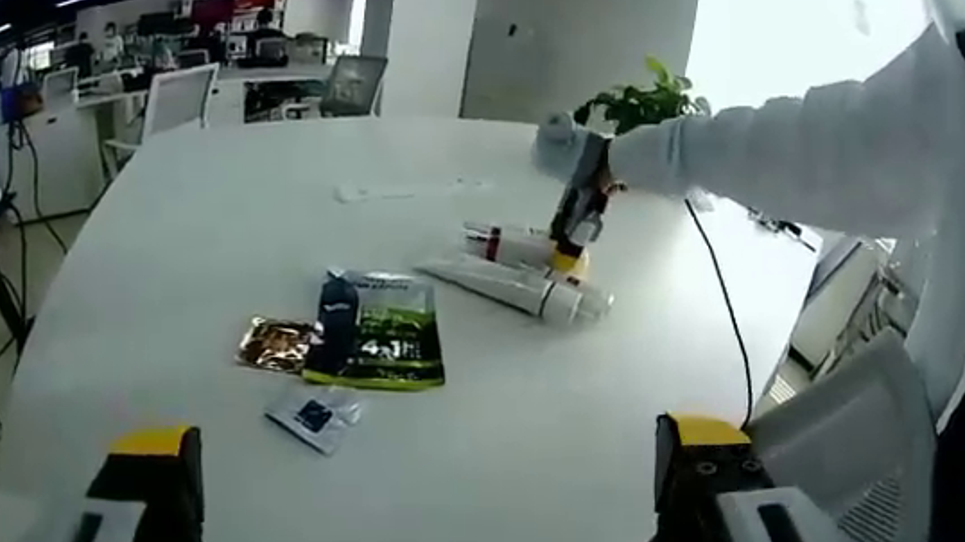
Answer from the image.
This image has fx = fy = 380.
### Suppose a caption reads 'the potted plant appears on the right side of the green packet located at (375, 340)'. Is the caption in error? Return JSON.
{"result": "no"}

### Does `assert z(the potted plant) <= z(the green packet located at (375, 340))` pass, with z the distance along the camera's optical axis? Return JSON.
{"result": "no"}

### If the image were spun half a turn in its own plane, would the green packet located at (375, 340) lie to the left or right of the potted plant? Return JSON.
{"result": "right"}

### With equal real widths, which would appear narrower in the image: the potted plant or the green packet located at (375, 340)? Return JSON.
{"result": "the potted plant"}

